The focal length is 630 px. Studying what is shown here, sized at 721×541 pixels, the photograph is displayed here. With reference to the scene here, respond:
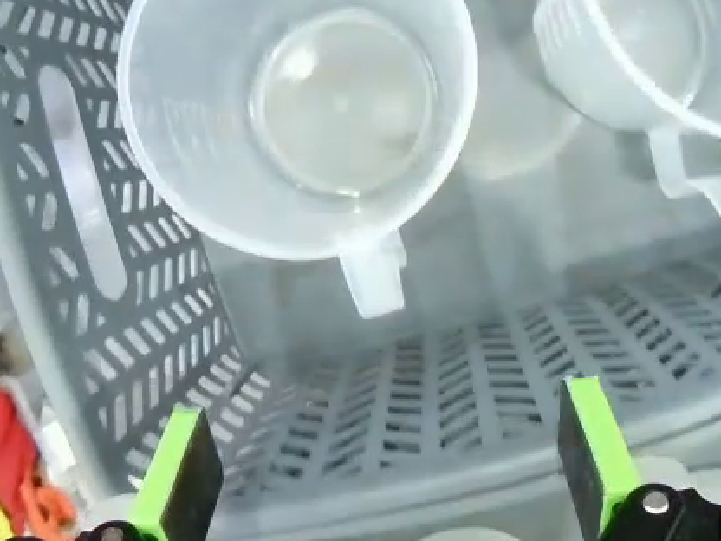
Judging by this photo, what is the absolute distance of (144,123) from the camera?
16.7cm

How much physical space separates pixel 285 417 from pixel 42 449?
118.9 cm

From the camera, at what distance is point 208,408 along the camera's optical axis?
0.792ft

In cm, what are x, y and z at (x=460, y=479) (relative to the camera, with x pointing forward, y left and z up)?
(15.7, -2.6, -5.5)

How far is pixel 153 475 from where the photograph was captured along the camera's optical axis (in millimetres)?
116

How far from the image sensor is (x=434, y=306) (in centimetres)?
27.5

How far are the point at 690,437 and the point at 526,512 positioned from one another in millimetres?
158

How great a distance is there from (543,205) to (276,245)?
0.463 ft

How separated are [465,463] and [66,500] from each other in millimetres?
1288

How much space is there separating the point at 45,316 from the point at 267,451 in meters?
0.09

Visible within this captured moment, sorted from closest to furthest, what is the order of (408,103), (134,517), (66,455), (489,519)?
(134,517) < (408,103) < (489,519) < (66,455)

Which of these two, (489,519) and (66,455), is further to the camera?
(66,455)

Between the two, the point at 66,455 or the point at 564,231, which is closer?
the point at 564,231

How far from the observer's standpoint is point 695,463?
0.27 m

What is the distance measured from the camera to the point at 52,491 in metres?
1.16

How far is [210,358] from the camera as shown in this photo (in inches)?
10.36

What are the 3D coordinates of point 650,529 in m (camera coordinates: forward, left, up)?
(0.080, -0.043, -0.038)

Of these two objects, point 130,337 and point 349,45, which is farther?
point 349,45

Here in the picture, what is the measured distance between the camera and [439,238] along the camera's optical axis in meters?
0.27

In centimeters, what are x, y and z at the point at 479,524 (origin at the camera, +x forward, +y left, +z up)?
(29.2, -6.0, -12.6)

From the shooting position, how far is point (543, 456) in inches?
6.10

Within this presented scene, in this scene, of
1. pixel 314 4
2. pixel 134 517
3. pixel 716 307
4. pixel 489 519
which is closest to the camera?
pixel 134 517

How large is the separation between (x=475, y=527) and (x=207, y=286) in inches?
6.85
